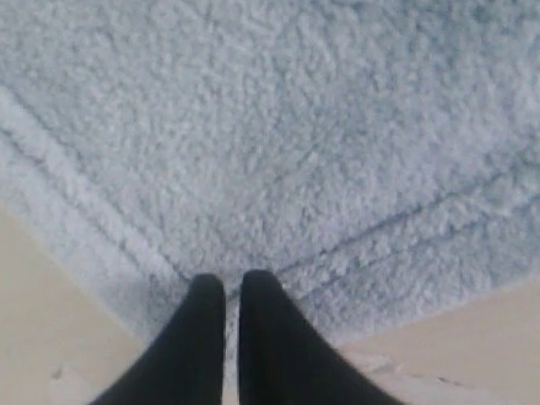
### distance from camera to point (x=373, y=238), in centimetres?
11.9

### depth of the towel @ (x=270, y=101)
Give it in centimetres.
10.4

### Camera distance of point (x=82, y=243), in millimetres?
127

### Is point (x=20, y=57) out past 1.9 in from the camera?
yes

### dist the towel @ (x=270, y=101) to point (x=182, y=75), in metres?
0.016

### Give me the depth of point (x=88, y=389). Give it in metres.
0.171

